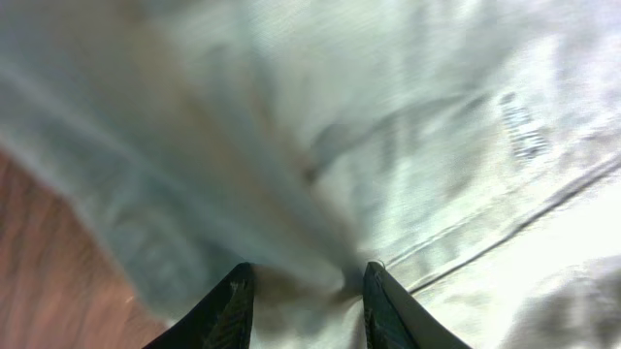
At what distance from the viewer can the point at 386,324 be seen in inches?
2.79

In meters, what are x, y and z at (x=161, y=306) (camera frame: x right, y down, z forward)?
(-0.052, 0.048, 0.112)

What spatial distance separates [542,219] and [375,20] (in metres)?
0.082

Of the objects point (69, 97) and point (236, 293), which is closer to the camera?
point (236, 293)

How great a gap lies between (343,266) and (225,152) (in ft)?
0.172

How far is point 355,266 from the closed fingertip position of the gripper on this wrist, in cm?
1.8

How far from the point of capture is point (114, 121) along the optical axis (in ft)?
0.337

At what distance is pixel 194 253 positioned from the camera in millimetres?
106

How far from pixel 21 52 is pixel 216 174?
74 millimetres

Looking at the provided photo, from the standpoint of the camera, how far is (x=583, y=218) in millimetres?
102

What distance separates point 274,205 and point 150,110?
0.164 feet

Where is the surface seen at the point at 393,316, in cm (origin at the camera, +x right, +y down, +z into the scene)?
(1.8, 3.0, 6.6)

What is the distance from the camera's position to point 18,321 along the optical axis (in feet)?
0.386

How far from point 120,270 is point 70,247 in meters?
0.020

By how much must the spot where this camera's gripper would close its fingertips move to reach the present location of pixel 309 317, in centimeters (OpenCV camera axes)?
(0.1, 1.4, 1.0)

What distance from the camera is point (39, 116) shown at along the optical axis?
10.4 centimetres

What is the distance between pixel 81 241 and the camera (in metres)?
0.113

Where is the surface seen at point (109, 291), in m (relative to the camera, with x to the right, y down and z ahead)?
(-0.074, 0.044, 0.117)

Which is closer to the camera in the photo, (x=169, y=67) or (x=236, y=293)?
(x=236, y=293)

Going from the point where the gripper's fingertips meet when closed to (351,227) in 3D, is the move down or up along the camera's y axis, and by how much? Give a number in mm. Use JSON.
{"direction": "up", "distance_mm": 18}

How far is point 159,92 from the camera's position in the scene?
99 mm

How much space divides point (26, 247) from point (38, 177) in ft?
0.088

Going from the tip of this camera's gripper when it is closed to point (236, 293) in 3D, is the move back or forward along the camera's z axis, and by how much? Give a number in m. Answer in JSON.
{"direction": "back", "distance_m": 0.021}

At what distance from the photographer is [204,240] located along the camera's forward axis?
105 millimetres
